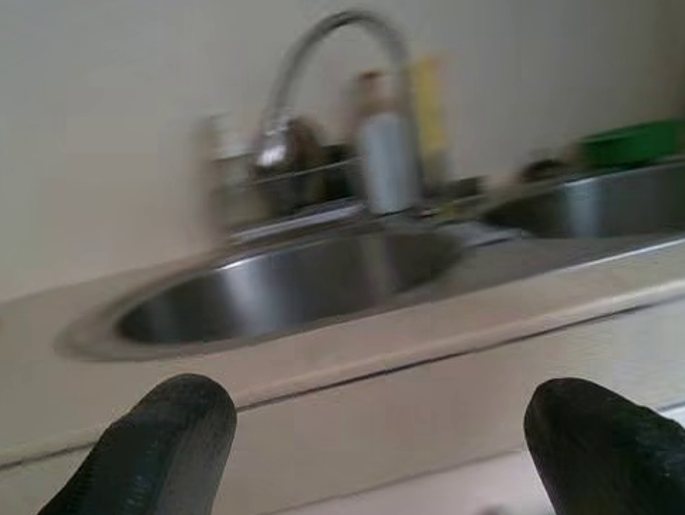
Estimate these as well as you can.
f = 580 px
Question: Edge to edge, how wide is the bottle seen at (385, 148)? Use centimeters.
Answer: 8 cm.

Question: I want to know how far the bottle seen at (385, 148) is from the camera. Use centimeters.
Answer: 77 cm.

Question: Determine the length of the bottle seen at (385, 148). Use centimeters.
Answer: 19 cm.

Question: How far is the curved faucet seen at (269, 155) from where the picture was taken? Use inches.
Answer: 23 in.

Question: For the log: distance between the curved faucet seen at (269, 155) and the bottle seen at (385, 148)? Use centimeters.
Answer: 24 cm.

